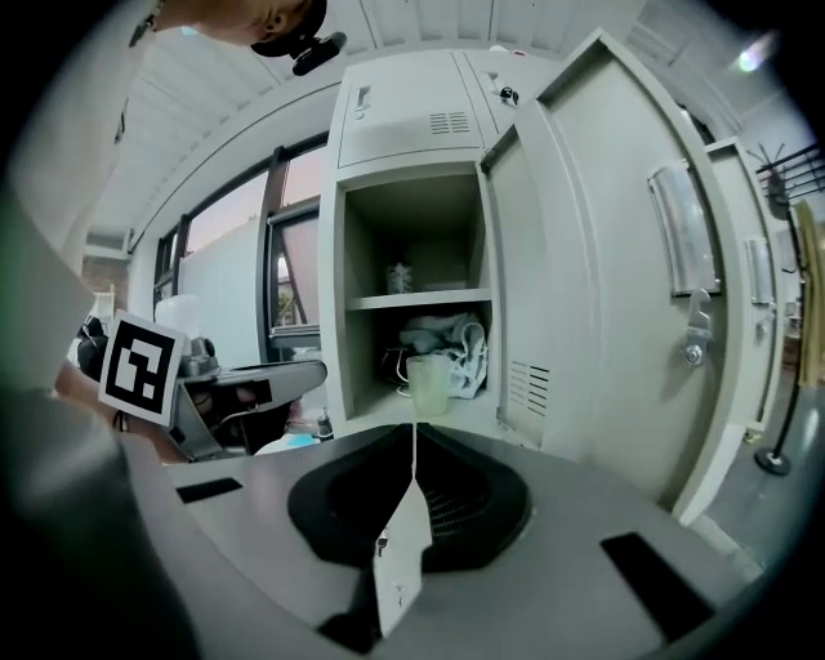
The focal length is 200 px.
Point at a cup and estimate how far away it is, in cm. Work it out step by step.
Position in the image: (428, 371)
Edges: (409, 386), (447, 386)
Span in pixels = 447 - 409 = 38 px
Physical span ≈ 6.8 cm
Depth = focal length * physical span / span in pixels = 200 * 6.8 / 38 = 35.8 cm
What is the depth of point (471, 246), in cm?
51.1
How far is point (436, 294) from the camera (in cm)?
32.7
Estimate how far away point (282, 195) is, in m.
1.150
